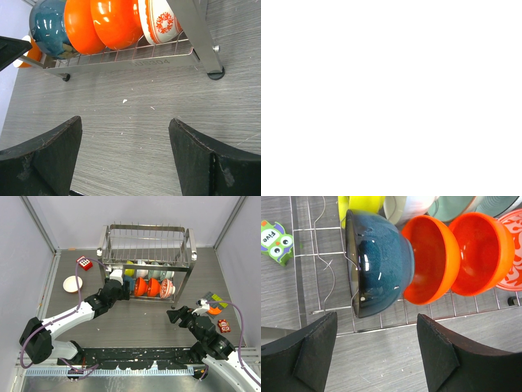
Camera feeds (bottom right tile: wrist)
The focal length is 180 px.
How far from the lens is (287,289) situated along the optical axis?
0.278m

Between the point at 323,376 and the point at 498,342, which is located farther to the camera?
the point at 498,342

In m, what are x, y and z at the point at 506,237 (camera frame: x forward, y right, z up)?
(0.211, 0.129, 0.064)

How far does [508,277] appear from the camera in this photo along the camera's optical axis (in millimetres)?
296

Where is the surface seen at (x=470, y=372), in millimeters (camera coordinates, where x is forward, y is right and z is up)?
(64, 28, -27)

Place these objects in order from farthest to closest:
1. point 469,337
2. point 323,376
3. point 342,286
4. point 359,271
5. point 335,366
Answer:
1. point 469,337
2. point 342,286
3. point 335,366
4. point 359,271
5. point 323,376

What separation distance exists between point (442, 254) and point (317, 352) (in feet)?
0.583

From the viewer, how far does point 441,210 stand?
0.304 m

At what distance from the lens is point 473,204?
24.1cm

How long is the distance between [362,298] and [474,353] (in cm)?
11.5

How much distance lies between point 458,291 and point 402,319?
100 mm

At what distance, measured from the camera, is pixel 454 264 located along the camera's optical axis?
7.91 inches

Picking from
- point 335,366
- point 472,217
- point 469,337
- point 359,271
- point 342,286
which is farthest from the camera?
point 469,337

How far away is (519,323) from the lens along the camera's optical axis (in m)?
0.355

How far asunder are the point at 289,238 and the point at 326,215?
0.264ft

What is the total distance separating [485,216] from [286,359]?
0.778 ft

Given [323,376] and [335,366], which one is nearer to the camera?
[323,376]

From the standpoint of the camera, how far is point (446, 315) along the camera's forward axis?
32.8cm

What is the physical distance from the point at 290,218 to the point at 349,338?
0.763ft

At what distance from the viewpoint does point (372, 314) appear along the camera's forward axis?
0.625 ft

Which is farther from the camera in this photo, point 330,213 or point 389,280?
point 330,213

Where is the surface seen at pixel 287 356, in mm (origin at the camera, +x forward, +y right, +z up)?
(67, -40, -24)

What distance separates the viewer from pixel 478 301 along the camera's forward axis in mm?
346
